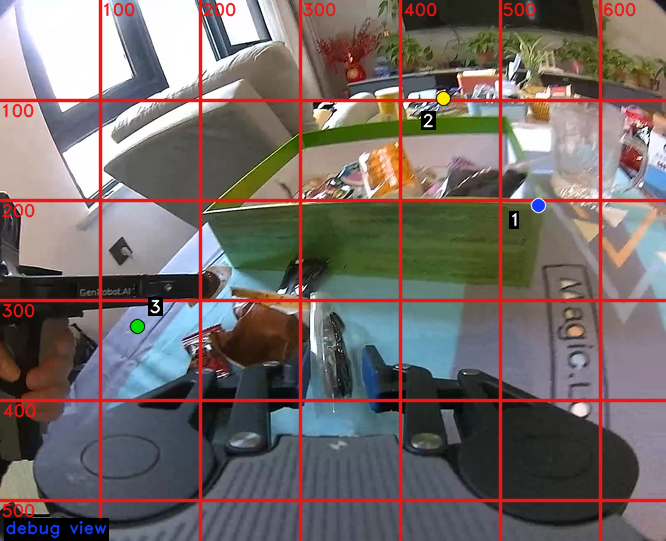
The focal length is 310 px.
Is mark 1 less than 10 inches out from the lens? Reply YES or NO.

YES

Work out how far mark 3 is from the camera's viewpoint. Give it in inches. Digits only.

11.1

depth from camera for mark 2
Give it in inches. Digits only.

33.6

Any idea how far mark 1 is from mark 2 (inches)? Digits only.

36.2

